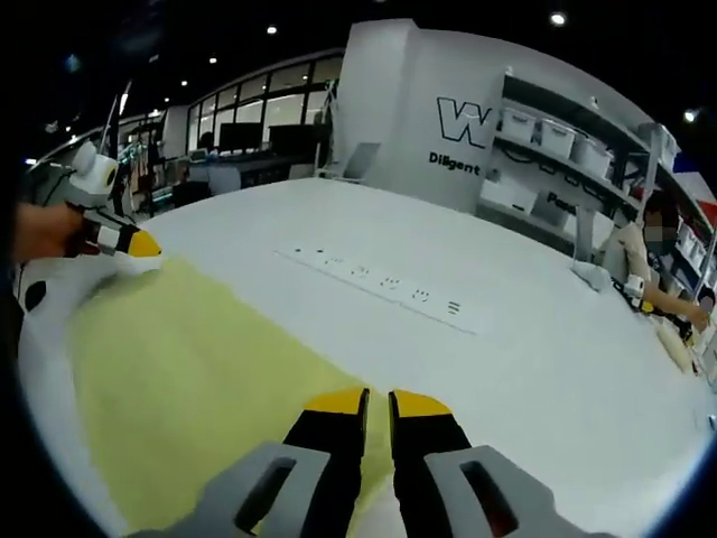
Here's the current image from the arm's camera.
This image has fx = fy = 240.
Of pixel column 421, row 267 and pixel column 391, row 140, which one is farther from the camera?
pixel column 391, row 140
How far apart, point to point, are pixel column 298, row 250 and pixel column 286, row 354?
My estimate is 7.8 in.
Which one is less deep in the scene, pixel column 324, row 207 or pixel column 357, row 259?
Pixel column 357, row 259, by the look of it.
